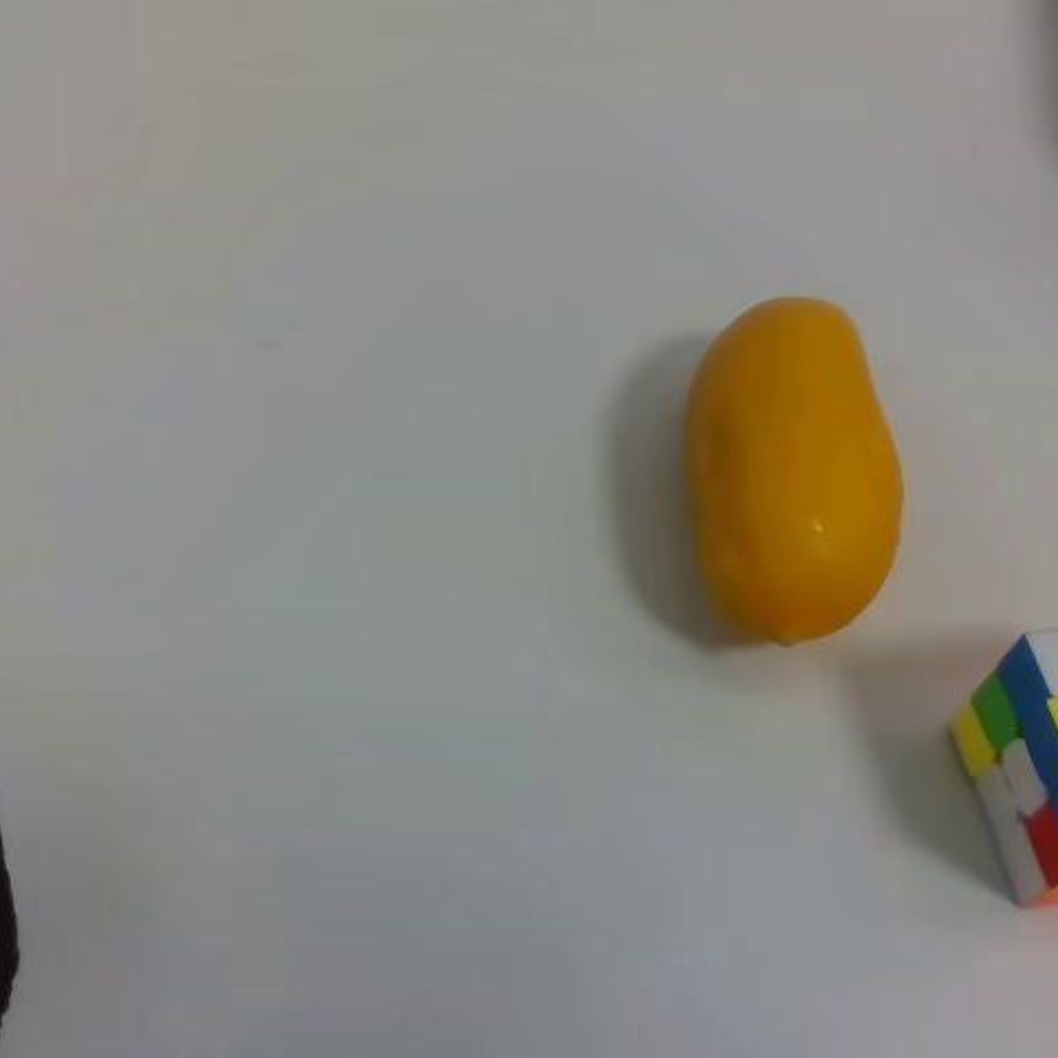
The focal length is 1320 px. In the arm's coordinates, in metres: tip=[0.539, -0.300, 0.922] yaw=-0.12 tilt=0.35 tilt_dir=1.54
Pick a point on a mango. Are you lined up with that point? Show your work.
Mango: at (794, 468)
Going straight down, the gripper lands at: (554, 641)
Error right in the image ≈ 0.046 m
Error up in the image ≈ 0.039 m
Image right, in the arm's axes = (cos(yaw), sin(yaw)) = (cos(-0.12), sin(-0.12)) = (0.993, -0.120)
Image up, in the arm's axes = (-sin(yaw), cos(yaw)) = (0.120, 0.993)
Move = error right × image right + error up × image up = 0.046 × (0.993, -0.120) + 0.039 × (0.120, 0.993) = (0.050, 0.033) m
New position = tip + move = (0.539, -0.300) + (0.050, 0.033) = (0.589, -0.267) m
Length of the move = √(0.050² + 0.033²) = 0.060 m
Lined up (within 0.02 m)? 0.060 ≥ 0.02, so no
